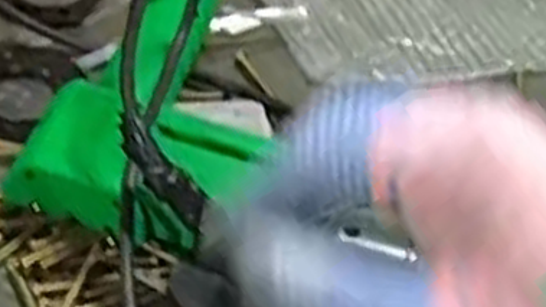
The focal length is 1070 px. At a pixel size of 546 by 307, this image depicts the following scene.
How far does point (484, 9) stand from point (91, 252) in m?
0.257

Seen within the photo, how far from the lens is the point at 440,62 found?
1.690ft

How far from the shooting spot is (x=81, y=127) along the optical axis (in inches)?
15.88

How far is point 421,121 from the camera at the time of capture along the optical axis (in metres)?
0.263

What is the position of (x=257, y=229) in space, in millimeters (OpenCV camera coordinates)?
(-4, 20, 276)

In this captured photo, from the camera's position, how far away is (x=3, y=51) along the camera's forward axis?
1.559 ft

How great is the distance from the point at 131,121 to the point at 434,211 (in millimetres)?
140

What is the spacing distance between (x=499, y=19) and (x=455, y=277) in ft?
1.031

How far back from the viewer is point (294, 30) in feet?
1.691

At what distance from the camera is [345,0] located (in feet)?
1.770

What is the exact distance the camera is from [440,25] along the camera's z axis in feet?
1.760

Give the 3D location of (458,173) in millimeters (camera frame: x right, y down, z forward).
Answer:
(44, 5, 258)

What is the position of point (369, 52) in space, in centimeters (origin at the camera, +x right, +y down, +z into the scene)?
(4.5, -4.7, 50.9)

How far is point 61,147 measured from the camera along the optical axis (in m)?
0.392

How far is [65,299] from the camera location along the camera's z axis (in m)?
0.383
